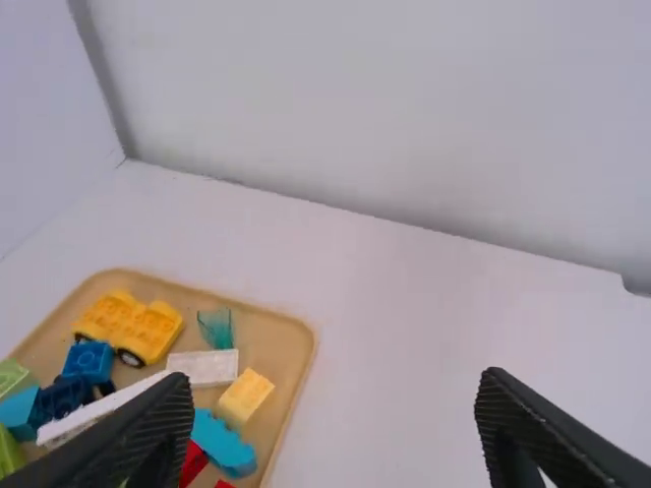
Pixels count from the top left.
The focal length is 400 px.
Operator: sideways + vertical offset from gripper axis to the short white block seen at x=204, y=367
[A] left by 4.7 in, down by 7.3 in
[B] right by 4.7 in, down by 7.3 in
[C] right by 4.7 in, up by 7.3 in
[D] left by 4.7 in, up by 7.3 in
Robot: [A] left by 4.7 in, down by 7.3 in
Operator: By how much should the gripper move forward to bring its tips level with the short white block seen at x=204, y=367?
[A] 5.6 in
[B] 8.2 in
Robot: [B] 8.2 in
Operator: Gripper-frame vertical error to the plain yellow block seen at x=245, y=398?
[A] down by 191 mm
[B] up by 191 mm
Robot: [A] down by 191 mm
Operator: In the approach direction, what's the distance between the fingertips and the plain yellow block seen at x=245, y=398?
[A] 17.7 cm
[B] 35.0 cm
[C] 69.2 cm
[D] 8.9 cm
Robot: [A] 17.7 cm
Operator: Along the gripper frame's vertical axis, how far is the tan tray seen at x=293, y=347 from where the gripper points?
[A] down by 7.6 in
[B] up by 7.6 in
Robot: [A] down by 7.6 in
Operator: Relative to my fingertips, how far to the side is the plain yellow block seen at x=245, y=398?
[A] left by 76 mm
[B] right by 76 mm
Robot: [A] left by 76 mm
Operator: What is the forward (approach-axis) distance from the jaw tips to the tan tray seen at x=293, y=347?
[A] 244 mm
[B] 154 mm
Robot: [A] 244 mm
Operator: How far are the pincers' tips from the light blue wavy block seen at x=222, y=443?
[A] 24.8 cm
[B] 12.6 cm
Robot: [A] 24.8 cm
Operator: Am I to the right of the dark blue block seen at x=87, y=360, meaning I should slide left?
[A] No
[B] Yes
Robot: [B] Yes
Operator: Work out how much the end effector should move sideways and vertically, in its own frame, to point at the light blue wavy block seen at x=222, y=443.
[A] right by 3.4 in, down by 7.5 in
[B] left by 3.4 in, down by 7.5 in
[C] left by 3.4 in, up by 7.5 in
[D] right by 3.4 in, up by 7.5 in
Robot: [B] left by 3.4 in, down by 7.5 in
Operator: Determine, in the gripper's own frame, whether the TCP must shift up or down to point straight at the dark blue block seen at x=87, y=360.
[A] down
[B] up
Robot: [A] down
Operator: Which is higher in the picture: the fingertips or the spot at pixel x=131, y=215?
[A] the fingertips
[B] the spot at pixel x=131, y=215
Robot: [B] the spot at pixel x=131, y=215
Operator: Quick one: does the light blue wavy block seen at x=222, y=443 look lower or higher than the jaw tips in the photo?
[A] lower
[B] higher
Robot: [A] lower
